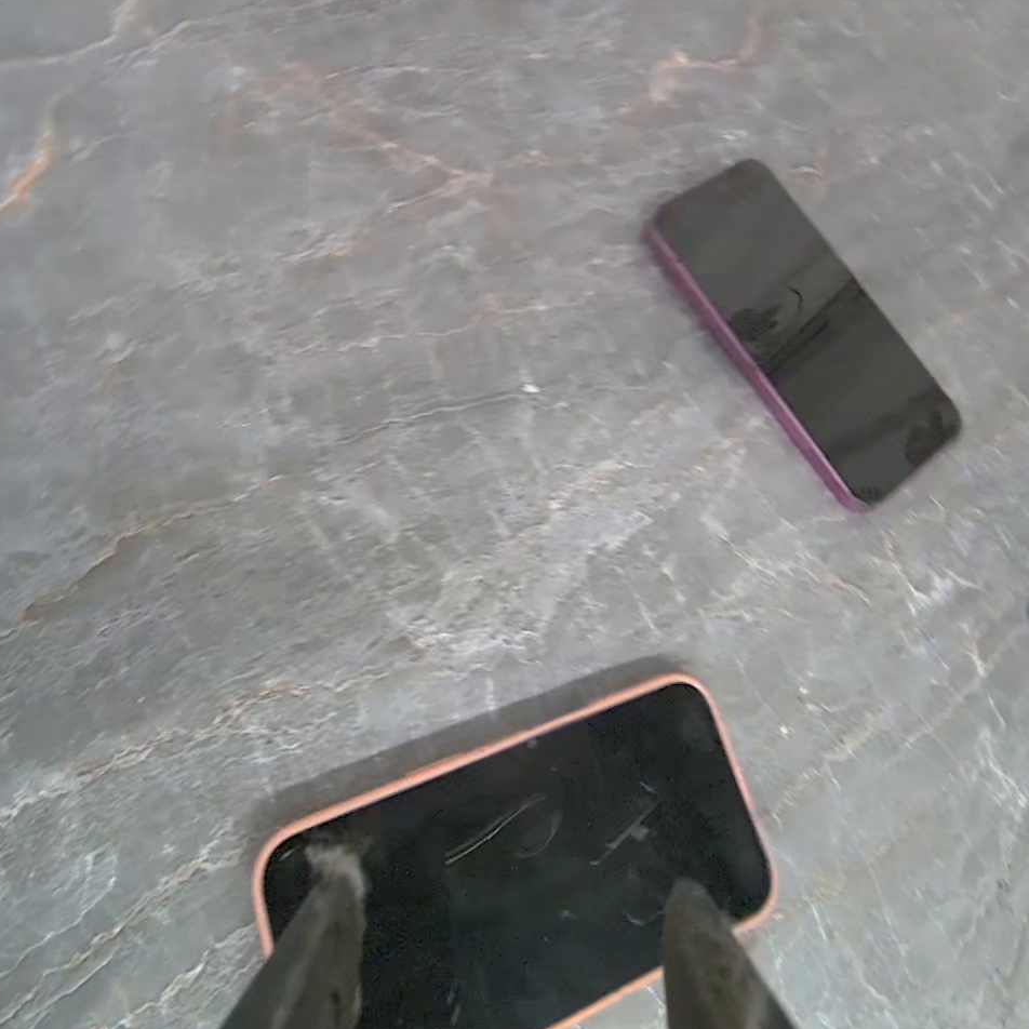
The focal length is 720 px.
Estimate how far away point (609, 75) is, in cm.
33.6
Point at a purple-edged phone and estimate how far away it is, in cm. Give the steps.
Location: (805, 331)
Opposite edges: (689, 188), (914, 474)
Size in the image = sqrt((914 - 689)^2 + (474 - 188)^2) = 364 px
True size: about 14.4 cm
Depth = focal length * true size / size in the image = 720 * 14.4 / 364 = 28.5 cm
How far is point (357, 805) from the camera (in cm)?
20.8
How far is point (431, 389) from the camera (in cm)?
26.8
